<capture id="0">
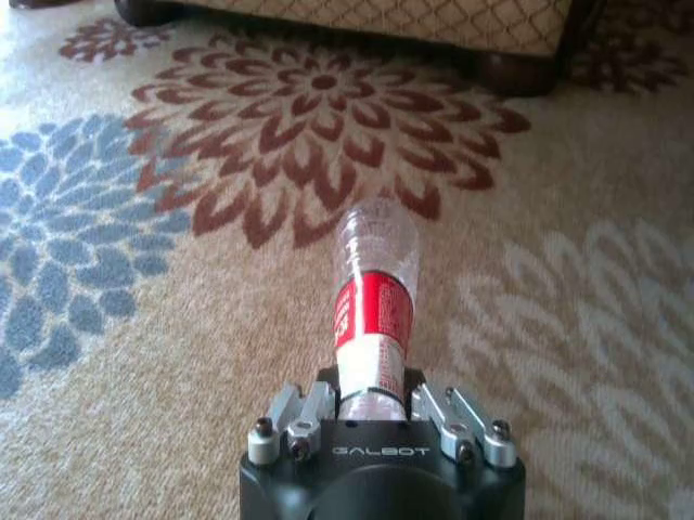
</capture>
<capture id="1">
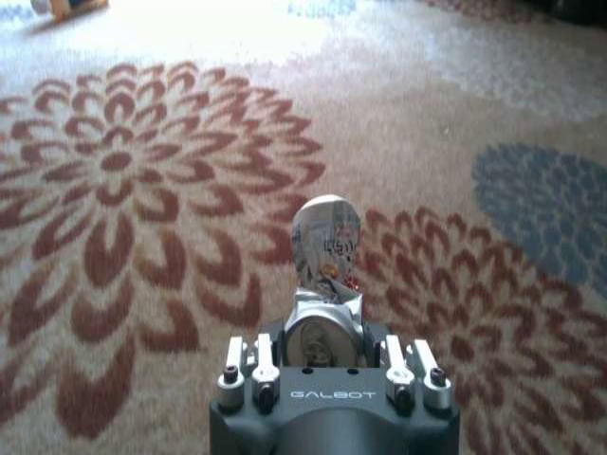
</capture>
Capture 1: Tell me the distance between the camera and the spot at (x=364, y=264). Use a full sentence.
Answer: From the lens, the spot at (x=364, y=264) is about 33.2 centimetres away.
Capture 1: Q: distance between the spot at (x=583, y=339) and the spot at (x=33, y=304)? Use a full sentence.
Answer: A straight line from the spot at (x=583, y=339) to the spot at (x=33, y=304) would be 51.6 centimetres long.
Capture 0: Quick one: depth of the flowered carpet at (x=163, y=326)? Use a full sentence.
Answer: The flowered carpet at (x=163, y=326) appears at a camera distance of 29.5 centimetres.
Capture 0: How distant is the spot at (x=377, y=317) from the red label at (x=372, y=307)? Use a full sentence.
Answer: As the crow flies, the red label at (x=372, y=307) to the spot at (x=377, y=317) is 0.6 centimetres.
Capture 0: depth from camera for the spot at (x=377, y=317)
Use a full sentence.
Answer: Looking through the camera, the spot at (x=377, y=317) is about 18.4 centimetres away.
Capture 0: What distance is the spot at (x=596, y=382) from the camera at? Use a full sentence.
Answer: Along the camera's viewing axis, the spot at (x=596, y=382) is 25.4 centimetres out.
